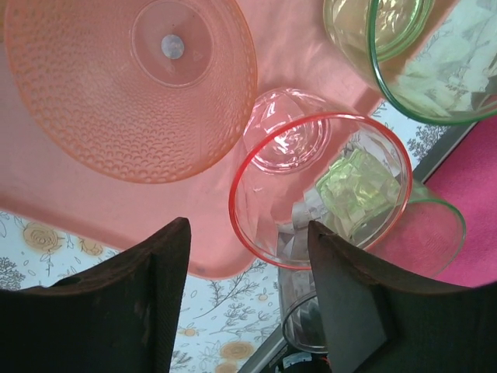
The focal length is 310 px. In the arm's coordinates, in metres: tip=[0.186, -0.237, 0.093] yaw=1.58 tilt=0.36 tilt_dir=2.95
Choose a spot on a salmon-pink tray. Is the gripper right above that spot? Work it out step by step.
Salmon-pink tray: at (47, 188)
Where the gripper would land: (248, 225)
Offset right in the picture ≈ -0.143 m
Offset up in the picture ≈ -0.019 m, ignoring height (the point only appears above the landing spot because of the viewpoint)
Picture right, in the arm's axes = (cos(yaw), sin(yaw)) = (cos(1.58), sin(1.58)) = (-0.009, 1.000)
Picture up, in the arm's axes = (-sin(yaw), cos(yaw)) = (-1.000, -0.009)
Move = offset right · picture right + offset up · picture up = -0.143 · (-0.009, 1.000) + (-0.019) · (-1.000, -0.009) = (0.020, -0.143) m
Target = tip + move = (0.186, -0.237) + (0.020, -0.143) = (0.206, -0.380) m
Distance to move = √(0.020² + (-0.143)²) = 0.144 m
Lined up (within 0.02 m)? 0.144 ≥ 0.02, so no
